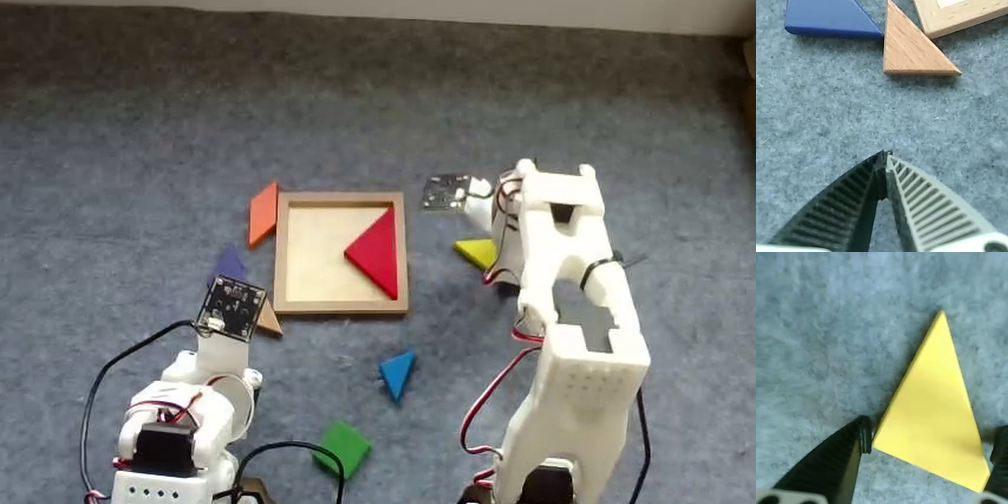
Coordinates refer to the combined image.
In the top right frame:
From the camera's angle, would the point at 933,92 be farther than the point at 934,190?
Yes

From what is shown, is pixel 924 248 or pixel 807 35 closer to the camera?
pixel 924 248

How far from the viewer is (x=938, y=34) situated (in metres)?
0.129

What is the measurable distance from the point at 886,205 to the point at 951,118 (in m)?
0.049

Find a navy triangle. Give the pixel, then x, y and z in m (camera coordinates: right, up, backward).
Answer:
(822, 2), at (-0.027, 0.057, -0.138)

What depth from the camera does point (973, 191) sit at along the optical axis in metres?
0.128

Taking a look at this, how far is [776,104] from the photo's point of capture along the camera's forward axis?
0.489ft

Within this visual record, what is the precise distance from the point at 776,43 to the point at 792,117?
1.51 inches

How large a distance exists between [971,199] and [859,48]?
8.6cm

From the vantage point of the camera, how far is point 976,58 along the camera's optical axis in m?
0.132

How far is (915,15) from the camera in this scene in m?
0.138

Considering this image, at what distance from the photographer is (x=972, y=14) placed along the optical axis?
0.124m

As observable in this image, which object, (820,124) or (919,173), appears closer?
(919,173)

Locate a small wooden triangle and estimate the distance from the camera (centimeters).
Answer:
[911,51], 12.8 centimeters

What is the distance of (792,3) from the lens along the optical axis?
0.460 ft

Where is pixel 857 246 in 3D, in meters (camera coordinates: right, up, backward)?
(-0.007, -0.035, -0.089)

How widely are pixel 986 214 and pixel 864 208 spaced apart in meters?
0.058

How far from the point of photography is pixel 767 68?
151 millimetres

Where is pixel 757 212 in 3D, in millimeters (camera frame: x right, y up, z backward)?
(-59, -41, -148)
